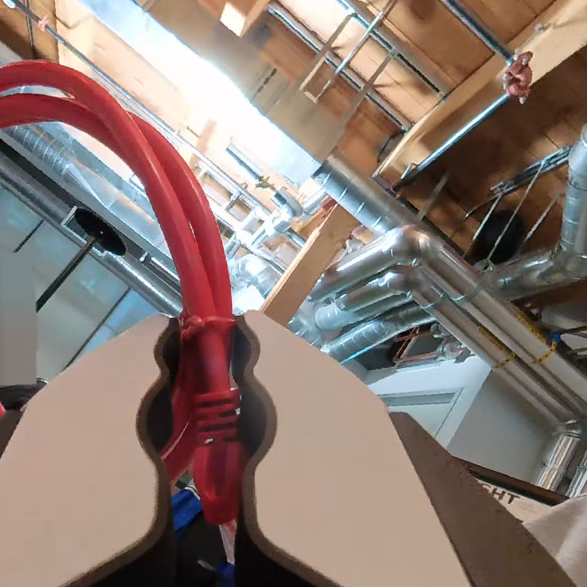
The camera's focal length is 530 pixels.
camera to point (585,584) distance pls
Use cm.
Maybe 34.4 cm.

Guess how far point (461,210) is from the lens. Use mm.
Looks like 3846 mm.

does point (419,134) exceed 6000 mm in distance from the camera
No

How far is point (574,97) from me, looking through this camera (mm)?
Close to 2948 mm.

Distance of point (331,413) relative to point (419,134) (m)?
Just about 3.307 m.

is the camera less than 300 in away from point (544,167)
Yes

